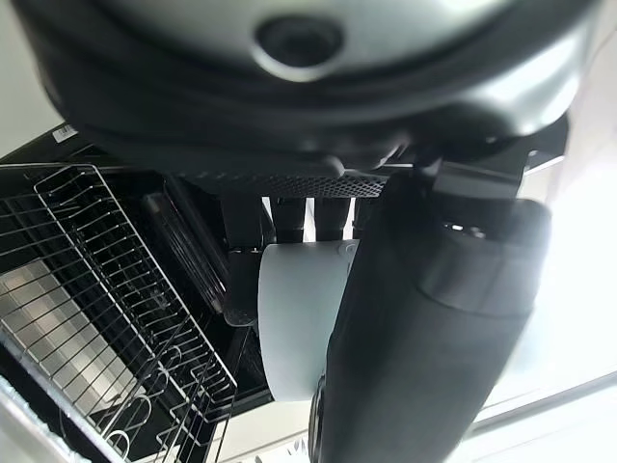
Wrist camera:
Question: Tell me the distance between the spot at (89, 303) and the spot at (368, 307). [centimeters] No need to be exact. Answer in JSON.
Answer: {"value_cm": 64}

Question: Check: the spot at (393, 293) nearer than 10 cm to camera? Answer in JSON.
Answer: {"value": true}

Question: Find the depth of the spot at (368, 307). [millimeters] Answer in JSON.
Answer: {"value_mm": 75}

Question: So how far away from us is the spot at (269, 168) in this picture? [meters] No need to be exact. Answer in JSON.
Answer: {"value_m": 0.06}

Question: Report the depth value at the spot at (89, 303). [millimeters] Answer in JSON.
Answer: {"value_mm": 530}

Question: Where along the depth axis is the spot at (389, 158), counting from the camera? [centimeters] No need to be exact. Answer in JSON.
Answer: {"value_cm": 7}

